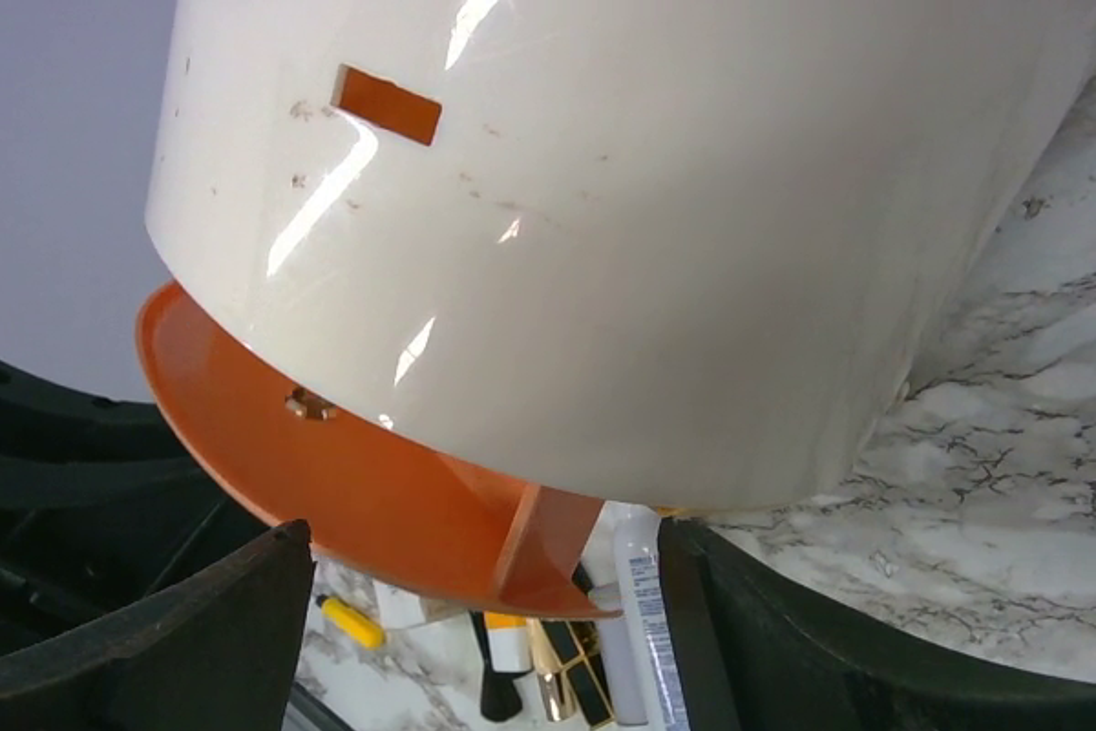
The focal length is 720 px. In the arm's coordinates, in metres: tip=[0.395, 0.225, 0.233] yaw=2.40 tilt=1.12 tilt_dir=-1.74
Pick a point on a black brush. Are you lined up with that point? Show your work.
Black brush: at (501, 704)
Going straight down, the gripper lands at: (542, 530)
Gap right in the picture ~ -0.250 m
Gap up in the picture ~ -0.157 m
Picture right, in the arm's axes = (cos(yaw), sin(yaw)) = (cos(2.40), sin(2.40)) = (-0.737, 0.675)
Picture up, in the arm's axes = (-sin(yaw), cos(yaw)) = (-0.675, -0.737)
Move = gap right * picture right + gap up * picture up = -0.250 * (-0.737, 0.675) + (-0.157) * (-0.675, -0.737) = (0.290, -0.053) m
New position = tip + move = (0.395, 0.225) + (0.290, -0.053) = (0.685, 0.172) m
Distance to move = sqrt(0.290**2 + (-0.053)**2) = 0.295 m
Lined up (within 0.02 m)? 0.295 >= 0.02, so no
